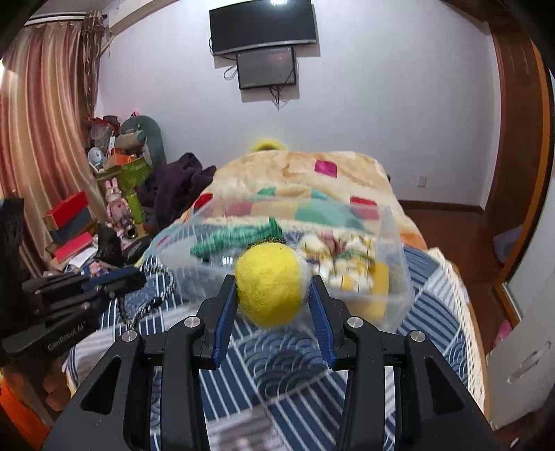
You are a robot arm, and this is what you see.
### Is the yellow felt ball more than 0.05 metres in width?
No.

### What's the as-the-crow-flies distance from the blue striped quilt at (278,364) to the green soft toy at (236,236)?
Looks like 0.146 metres.

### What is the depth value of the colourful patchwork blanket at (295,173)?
0.716 metres, roughly.

